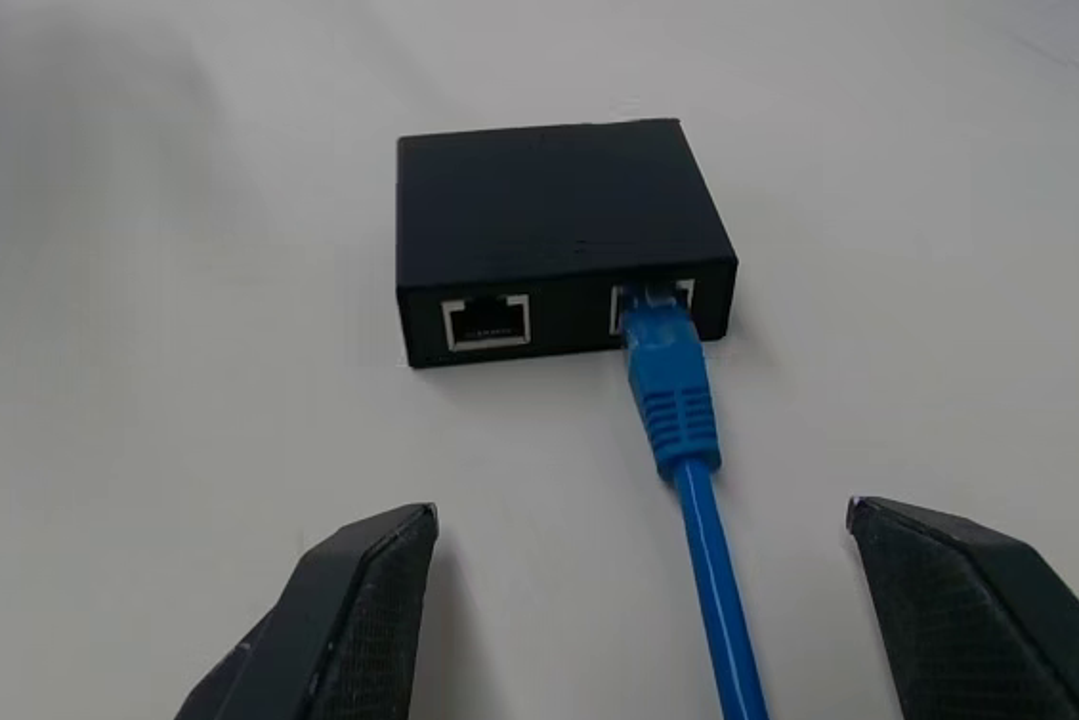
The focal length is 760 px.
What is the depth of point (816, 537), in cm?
11.9
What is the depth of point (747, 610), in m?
0.11
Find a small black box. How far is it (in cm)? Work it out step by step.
Pixel: (526, 224)
Endpoints: (398, 253), (722, 228)
Apparent size = √((722 - 398)² + (253 - 228)²) = 325 px
Actual size ≈ 5.9 cm
Distance from the camera = focal length · actual size / apparent size = 760 · 5.9 / 325 = 13.8 cm
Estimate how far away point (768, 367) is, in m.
0.14
